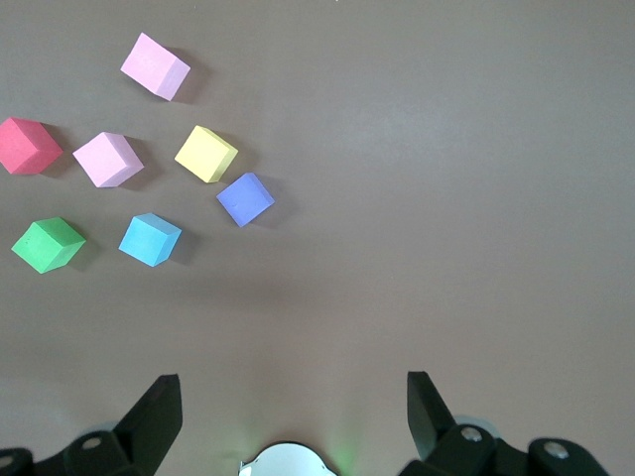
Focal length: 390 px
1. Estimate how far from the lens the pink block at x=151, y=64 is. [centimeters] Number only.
55.2
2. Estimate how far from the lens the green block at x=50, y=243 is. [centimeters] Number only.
60.0
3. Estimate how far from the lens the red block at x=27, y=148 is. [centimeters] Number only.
57.6
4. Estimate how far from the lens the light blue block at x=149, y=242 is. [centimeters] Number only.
59.9
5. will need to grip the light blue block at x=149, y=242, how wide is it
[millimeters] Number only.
76
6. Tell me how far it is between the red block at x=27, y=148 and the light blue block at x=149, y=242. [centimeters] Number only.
22.8
